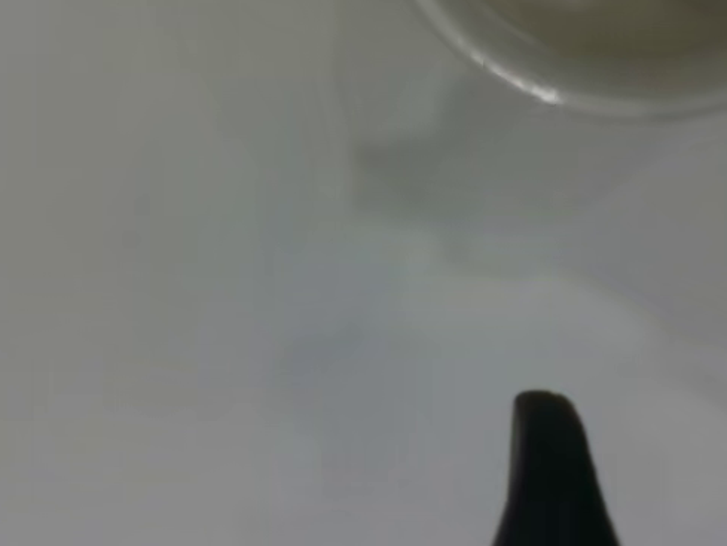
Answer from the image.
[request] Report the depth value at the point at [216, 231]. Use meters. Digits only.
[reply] 0.281
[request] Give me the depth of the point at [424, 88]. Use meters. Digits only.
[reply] 0.244
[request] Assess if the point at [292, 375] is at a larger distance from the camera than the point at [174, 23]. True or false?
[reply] True.
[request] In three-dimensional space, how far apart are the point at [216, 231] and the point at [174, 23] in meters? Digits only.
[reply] 0.063
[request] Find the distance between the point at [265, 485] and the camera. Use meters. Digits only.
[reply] 0.324
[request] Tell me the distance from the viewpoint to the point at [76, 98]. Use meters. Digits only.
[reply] 0.272
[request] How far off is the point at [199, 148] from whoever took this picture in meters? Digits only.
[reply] 0.269
